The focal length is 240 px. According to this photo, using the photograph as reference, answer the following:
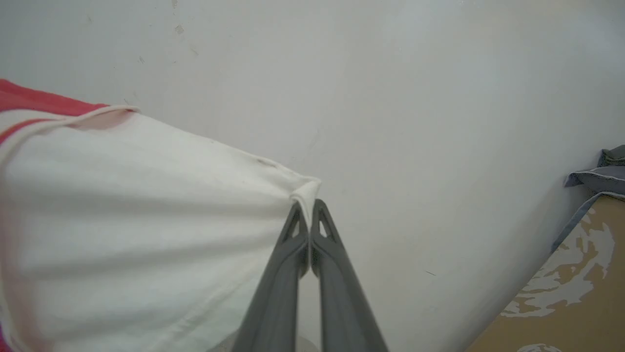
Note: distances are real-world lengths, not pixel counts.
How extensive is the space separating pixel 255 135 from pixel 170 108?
18.4 cm

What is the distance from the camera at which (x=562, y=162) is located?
564 mm

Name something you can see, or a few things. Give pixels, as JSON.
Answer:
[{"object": "grey cloth", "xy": [600, 171]}]

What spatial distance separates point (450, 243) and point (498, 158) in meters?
0.237

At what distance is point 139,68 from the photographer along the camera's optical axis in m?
0.491

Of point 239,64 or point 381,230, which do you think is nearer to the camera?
point 239,64

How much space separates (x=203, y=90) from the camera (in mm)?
511

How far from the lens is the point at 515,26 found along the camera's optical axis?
496mm

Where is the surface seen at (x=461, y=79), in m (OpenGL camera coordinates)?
(0.330, 0.209, -0.520)

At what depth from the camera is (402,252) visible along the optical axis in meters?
0.614

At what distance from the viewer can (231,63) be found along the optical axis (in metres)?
0.503

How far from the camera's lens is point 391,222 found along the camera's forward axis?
59.2 cm

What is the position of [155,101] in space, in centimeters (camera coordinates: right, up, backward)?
(-32.6, 15.5, -50.3)

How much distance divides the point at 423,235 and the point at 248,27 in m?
0.623

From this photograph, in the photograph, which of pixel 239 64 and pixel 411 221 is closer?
pixel 239 64

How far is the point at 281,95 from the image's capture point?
0.521 metres

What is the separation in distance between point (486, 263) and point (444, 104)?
43.7 cm
